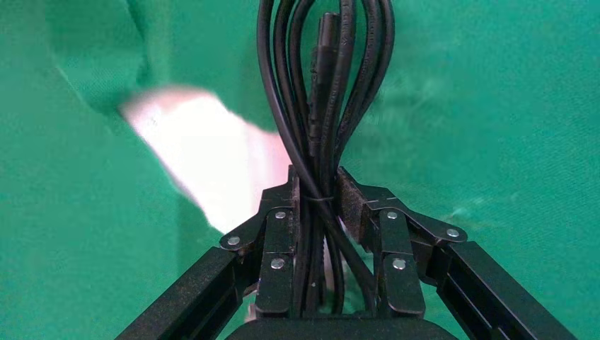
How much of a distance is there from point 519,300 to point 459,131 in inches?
4.38

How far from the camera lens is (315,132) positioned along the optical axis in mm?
143

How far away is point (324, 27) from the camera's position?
13.1cm

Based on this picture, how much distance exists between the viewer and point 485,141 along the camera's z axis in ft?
0.565

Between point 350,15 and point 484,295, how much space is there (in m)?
0.113

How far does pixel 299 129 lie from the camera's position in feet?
0.478

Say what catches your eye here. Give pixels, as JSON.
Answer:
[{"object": "power cord", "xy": [318, 85]}]

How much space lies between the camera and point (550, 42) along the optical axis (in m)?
0.155

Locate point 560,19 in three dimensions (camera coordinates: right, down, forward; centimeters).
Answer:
(12.8, -7.3, 15.2)

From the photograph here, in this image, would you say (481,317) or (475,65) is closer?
(481,317)

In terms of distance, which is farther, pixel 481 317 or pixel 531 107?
pixel 531 107

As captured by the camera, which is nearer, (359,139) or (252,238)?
(252,238)

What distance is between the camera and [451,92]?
0.551ft

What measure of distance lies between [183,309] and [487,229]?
0.588 ft

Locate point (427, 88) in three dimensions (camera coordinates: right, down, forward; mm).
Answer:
(73, -45, 169)

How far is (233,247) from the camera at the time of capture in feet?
0.339

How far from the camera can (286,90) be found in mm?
144
